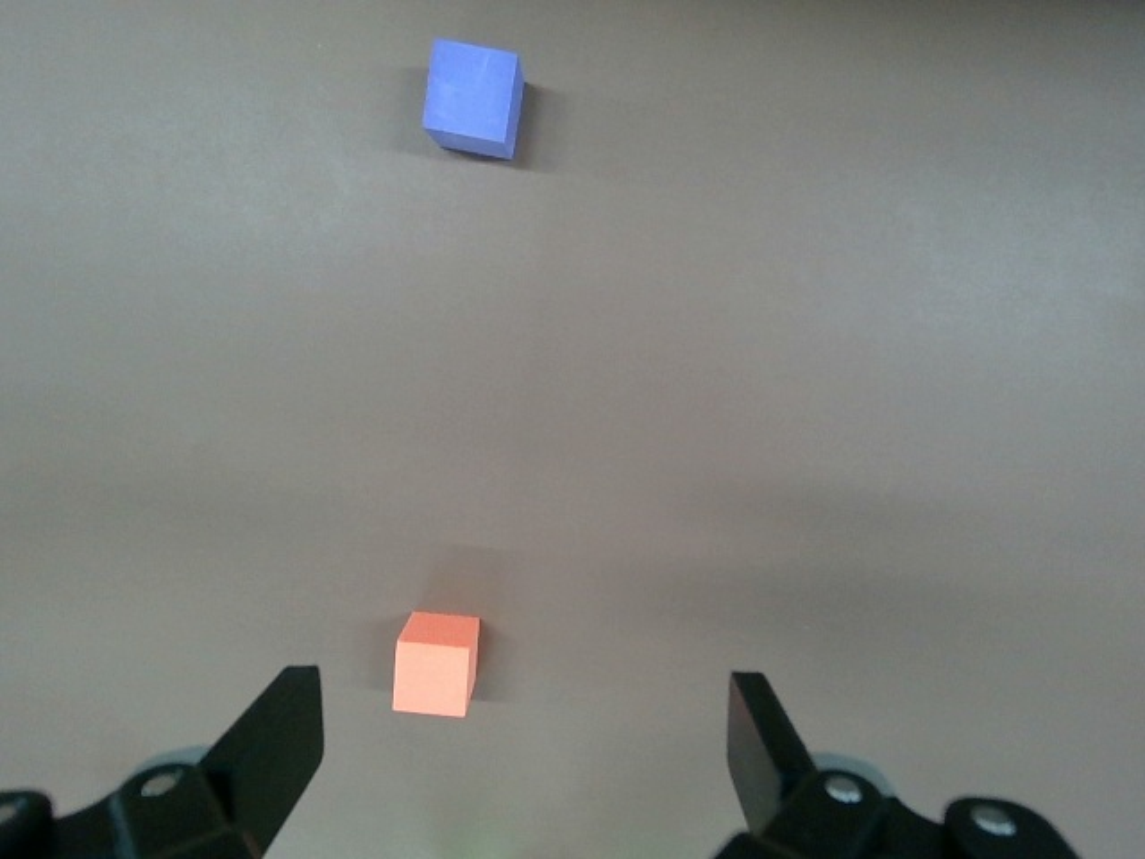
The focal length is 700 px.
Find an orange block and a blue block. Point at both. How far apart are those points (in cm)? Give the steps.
Orange block: at (435, 661), depth ≈ 56.9 cm
Blue block: at (474, 93), depth ≈ 48.6 cm
Difference across the image ≈ 42.9 cm
Depth difference = 56.9 − 48.6 = 8.3 cm
Distance = √(difference across the image² + depth difference²) = √(42.9² + 8.3²) = 43.7 cm
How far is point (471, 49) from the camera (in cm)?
47.9
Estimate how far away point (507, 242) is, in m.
0.561
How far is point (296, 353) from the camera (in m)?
0.575
